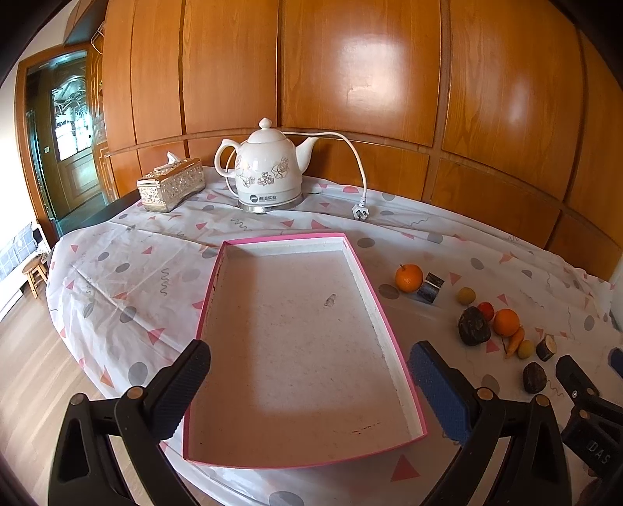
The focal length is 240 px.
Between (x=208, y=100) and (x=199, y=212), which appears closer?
(x=199, y=212)

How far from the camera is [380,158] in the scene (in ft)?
1.613

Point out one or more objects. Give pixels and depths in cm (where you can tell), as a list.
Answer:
- orange (507, 322): 23.4 cm
- stool (32, 273)
- tissue box (171, 185): 51.0 cm
- white kettle (268, 171): 44.2 cm
- pink-edged tray (379, 313): 24.5 cm

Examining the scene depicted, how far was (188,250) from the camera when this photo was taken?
0.382 m

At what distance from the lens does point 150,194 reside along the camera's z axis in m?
0.501

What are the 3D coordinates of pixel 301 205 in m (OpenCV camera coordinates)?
(-0.016, -0.146, 0.515)

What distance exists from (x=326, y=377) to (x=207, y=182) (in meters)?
0.664

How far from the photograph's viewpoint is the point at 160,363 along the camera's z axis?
0.211 m

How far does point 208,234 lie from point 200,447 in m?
0.368

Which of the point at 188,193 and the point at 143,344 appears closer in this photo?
the point at 143,344

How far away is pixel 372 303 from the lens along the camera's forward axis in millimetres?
264

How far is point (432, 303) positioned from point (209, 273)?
1.061 feet

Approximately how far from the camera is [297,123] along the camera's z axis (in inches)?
20.21

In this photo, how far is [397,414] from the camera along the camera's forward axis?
0.584 ft

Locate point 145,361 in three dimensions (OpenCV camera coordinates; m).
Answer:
(-0.184, 0.101, 0.210)

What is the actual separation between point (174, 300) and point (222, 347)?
11.7 cm

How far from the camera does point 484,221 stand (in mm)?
458

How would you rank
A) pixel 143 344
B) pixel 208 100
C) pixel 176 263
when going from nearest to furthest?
pixel 143 344 → pixel 176 263 → pixel 208 100
